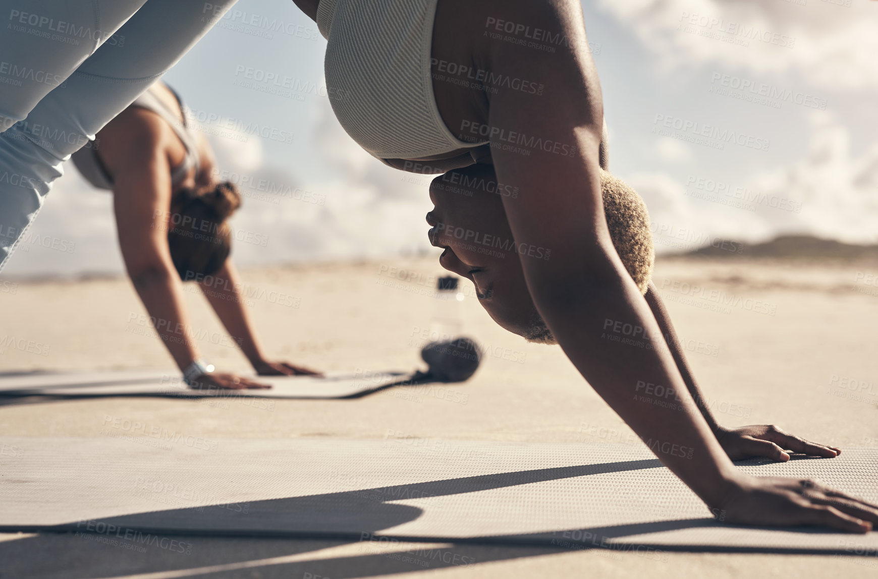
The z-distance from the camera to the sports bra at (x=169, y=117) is 161.5 cm.
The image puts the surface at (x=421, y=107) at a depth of 77.9 cm.
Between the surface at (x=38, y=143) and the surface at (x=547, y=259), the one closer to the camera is the surface at (x=547, y=259).
